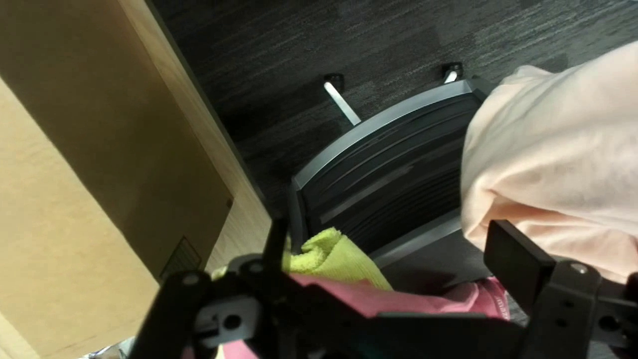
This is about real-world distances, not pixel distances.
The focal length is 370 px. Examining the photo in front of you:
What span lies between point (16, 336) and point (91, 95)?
0.248m

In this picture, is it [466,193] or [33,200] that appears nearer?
[466,193]

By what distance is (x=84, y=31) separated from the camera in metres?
0.381

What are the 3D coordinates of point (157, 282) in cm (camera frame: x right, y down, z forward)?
(-15.2, 9.4, 34.1)

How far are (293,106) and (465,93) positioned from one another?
65.9 centimetres

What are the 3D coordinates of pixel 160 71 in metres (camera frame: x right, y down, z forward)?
(-0.226, -0.155, 0.516)

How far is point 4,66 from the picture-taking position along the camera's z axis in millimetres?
272

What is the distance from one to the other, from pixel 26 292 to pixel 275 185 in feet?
3.458

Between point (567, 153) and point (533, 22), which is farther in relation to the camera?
point (533, 22)

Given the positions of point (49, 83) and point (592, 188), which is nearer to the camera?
point (592, 188)

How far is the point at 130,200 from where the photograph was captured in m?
0.348

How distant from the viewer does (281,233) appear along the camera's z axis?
139 millimetres

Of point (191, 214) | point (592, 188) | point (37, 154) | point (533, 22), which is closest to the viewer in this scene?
point (592, 188)

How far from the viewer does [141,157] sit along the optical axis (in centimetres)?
39.2

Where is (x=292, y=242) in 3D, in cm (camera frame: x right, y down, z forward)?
(-5.2, 11.3, 67.3)

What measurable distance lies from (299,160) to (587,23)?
1065mm

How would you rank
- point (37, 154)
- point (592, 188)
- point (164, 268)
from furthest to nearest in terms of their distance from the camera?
point (164, 268)
point (37, 154)
point (592, 188)

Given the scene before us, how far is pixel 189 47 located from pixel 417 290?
1178 millimetres

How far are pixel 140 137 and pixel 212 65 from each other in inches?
34.99

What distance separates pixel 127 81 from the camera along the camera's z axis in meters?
0.426

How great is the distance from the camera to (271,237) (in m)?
0.137

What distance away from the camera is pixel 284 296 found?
9.4cm

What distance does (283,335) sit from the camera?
0.310 ft
